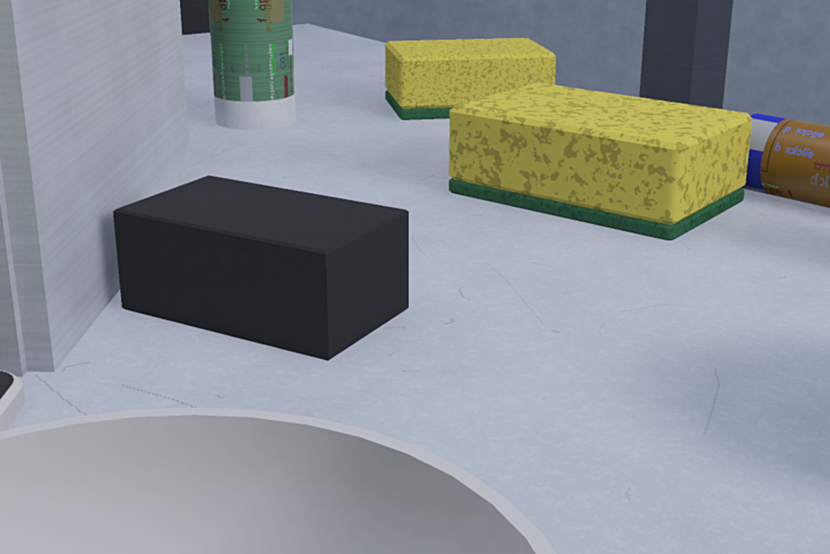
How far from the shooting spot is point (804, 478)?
277mm

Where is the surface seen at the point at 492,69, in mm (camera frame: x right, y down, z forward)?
(42, -113, 629)

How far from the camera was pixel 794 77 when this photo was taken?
3350 millimetres

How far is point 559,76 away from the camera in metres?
3.593

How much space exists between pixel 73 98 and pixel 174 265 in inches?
2.27

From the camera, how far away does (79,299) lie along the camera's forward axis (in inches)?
13.80

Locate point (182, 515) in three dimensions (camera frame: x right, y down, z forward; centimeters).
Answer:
(-4.4, 4.5, 21.7)

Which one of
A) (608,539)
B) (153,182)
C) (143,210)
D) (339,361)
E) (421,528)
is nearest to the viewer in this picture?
(421,528)

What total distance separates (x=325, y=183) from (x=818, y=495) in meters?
0.293

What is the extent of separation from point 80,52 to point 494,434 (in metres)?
0.169

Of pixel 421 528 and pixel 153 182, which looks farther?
pixel 153 182

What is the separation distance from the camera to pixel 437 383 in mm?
324

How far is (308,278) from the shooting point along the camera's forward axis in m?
0.331

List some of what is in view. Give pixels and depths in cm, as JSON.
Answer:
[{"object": "sponge", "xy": [600, 157], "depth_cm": 44.8}, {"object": "battery", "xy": [789, 159], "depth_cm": 47.5}]

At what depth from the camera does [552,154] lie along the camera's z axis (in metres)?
0.461

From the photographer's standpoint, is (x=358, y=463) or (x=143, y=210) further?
(x=143, y=210)

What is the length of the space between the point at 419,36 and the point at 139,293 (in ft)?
11.268

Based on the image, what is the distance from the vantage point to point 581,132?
0.451m
